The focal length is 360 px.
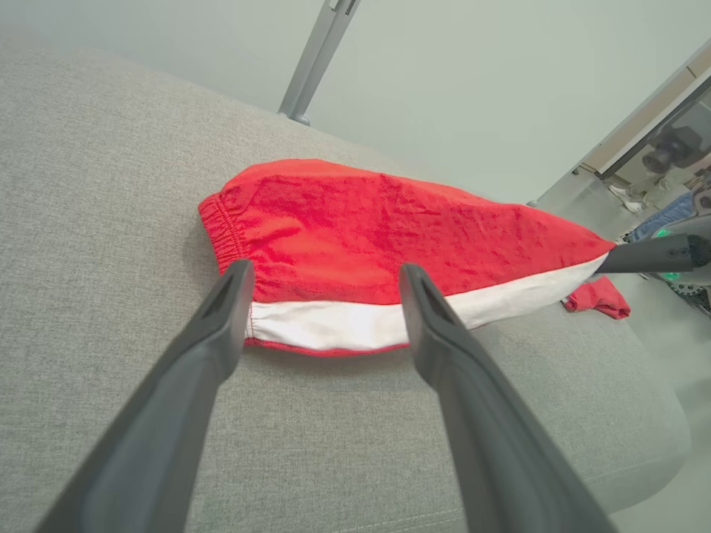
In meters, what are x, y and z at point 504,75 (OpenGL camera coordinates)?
(0.339, 0.436, -0.845)

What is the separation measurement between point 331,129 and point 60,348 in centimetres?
74.9

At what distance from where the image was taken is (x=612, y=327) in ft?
1.920

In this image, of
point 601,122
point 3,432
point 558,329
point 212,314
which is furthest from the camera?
point 601,122

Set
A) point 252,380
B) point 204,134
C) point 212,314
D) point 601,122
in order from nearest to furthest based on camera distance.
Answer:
point 212,314 < point 252,380 < point 204,134 < point 601,122

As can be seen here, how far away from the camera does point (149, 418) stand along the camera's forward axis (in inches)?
2.30

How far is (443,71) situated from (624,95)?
1.848ft

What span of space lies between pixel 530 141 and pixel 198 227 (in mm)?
1020

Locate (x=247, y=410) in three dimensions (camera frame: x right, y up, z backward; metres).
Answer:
(-0.065, -0.088, -0.214)

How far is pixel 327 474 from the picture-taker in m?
0.227

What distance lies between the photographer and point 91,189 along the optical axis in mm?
232

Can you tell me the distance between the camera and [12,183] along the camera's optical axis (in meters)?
0.204

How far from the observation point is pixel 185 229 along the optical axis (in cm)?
25.6

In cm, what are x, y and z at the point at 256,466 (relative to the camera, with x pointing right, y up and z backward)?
(-5.7, -11.6, -20.4)

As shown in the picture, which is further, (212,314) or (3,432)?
(3,432)

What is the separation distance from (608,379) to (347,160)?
0.429m

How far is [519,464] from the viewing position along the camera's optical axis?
61 mm

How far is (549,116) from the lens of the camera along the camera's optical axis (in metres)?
0.977

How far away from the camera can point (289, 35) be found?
640 millimetres

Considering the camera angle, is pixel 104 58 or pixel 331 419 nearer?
pixel 331 419

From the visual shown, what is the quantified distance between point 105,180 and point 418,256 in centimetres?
24.4

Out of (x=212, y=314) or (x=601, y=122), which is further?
(x=601, y=122)

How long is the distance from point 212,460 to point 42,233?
0.172 m
